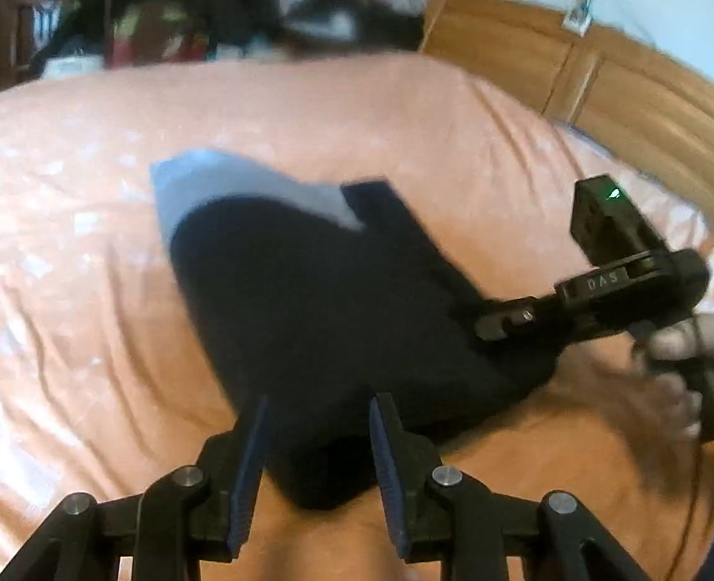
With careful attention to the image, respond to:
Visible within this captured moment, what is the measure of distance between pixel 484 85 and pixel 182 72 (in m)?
0.869

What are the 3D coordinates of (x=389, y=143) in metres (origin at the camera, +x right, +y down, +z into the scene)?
(0.062, -0.270, 0.680)

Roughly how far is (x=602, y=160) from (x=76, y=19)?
6.155 ft

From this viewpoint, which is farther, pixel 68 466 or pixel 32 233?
pixel 32 233

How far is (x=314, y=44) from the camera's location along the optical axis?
4.176 ft

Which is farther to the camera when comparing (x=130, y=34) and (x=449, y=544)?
(x=130, y=34)

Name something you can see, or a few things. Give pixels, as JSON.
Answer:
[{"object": "wooden headboard", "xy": [642, 95]}, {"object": "dark garment", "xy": [329, 314]}, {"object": "grey waistband", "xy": [253, 183]}]

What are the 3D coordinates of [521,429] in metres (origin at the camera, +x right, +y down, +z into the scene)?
(0.139, 0.115, 0.291)

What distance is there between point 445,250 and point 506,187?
10.50 inches

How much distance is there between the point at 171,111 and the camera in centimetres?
63.9

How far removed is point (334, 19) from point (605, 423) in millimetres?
1532

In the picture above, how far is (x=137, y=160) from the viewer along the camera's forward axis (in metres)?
0.471

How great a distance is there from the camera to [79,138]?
1.618 feet

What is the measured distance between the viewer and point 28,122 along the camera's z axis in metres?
0.518

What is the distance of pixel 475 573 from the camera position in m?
0.051

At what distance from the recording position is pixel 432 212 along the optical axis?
533 mm

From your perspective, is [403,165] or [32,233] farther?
[403,165]

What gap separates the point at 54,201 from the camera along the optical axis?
358 mm
